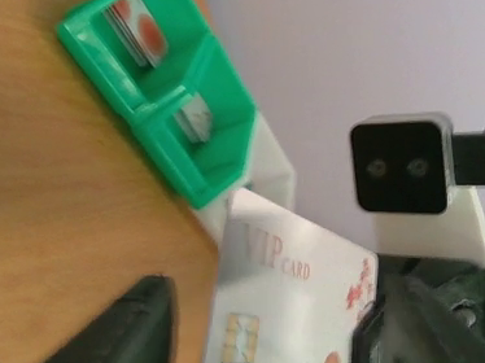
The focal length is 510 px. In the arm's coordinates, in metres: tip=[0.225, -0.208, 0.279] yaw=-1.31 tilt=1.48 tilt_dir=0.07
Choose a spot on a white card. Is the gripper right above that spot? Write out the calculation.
White card: at (296, 284)
Going straight down, the gripper lands at: (239, 315)
Offset right in the image ≈ 0.014 m
Offset up in the image ≈ 0.014 m
Image right, in the arm's axes = (cos(yaw), sin(yaw)) = (cos(-1.31), sin(-1.31)) = (0.258, -0.966)
Image up, in the arm's axes = (-sin(yaw), cos(yaw)) = (0.966, 0.258)
Move = offset right * image right + offset up * image up = 0.014 * (0.258, -0.966) + 0.014 * (0.966, 0.258) = (0.017, -0.010) m
Target = tip + move = (0.225, -0.208) + (0.017, -0.010) = (0.242, -0.218) m
Length of the move = sqrt(0.017^2 + (-0.010)^2) = 0.01972 m
Lined up (within 0.02 m)? 0.01972 < 0.02, so yes
